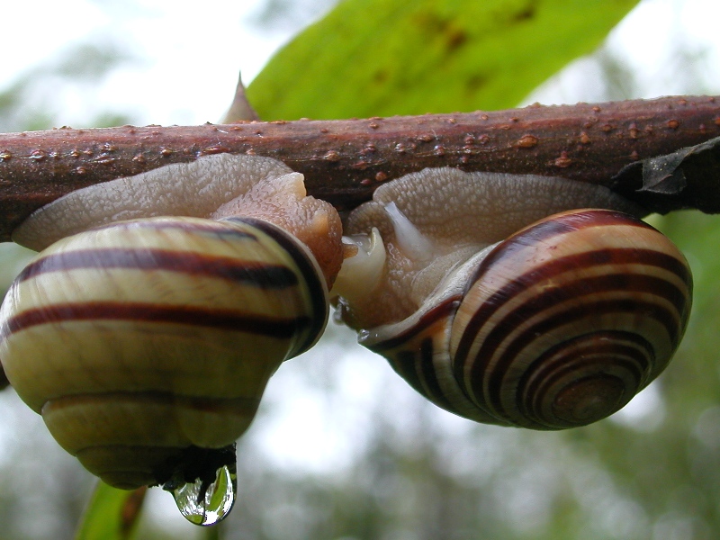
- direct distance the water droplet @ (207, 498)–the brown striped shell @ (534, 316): 23mm
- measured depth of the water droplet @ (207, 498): 60mm
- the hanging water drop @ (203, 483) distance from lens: 59mm
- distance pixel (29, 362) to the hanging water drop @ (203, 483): 13mm
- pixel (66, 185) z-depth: 60mm
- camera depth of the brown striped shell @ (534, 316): 59mm
